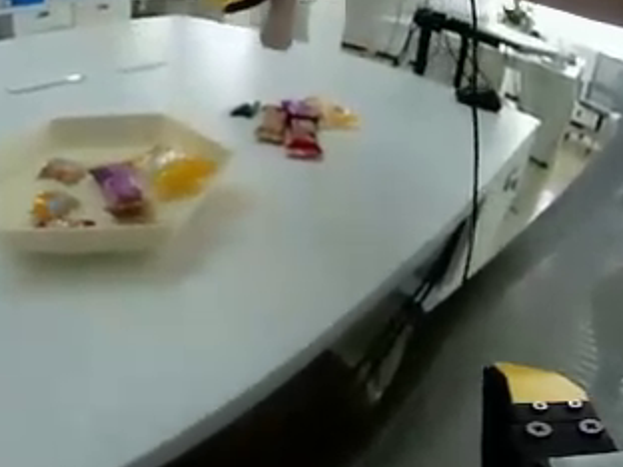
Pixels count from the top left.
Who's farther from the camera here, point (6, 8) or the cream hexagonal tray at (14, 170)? Point (6, 8)
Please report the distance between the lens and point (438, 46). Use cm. Roughly 105.0cm
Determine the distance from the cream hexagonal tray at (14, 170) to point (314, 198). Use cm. Roughly 26.1cm
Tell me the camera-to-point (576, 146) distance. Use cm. Roughly 328.5cm
